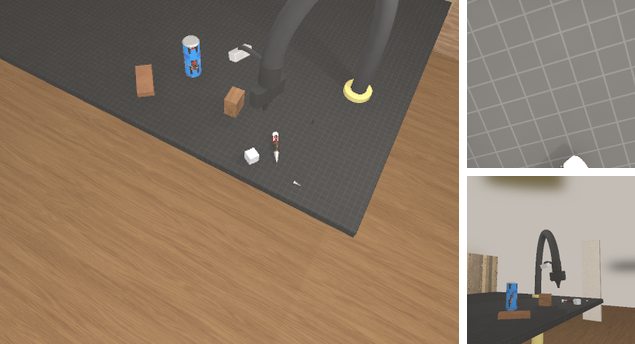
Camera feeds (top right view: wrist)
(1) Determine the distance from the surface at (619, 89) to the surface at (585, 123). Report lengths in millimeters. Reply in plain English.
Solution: It comes to 35 millimetres.
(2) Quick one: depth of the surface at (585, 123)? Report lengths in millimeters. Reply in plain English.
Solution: It's 242 millimetres away.
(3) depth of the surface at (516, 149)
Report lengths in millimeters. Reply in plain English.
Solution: The camera is 252 millimetres from the surface at (516, 149).
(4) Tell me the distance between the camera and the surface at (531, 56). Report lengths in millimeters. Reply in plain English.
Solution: Somewhere near 223 millimetres.
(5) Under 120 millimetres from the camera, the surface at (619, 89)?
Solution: no
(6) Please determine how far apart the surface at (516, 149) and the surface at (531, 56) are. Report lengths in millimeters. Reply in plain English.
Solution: Approximately 75 millimetres.
